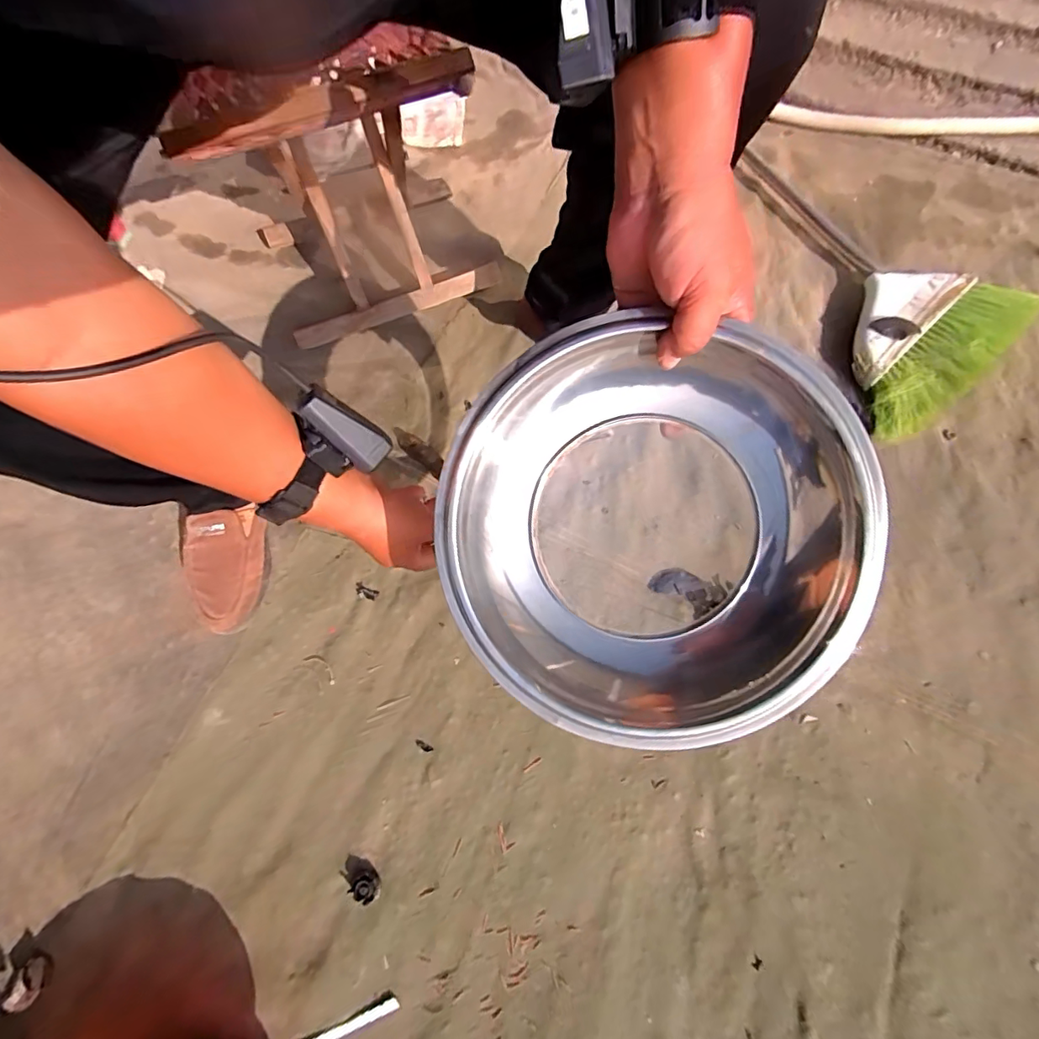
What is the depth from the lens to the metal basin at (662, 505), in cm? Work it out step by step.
Edge pixels: (435, 531), (888, 531)
Real span across the line of sight ≈ 33.1 cm
Apparent span = 888 - 435 = 453 px
Focal length ≈ 510 px
Distance from the camera = focal length × real span / apparent span = 510 × 33.1 / 453 = 37.3 cm
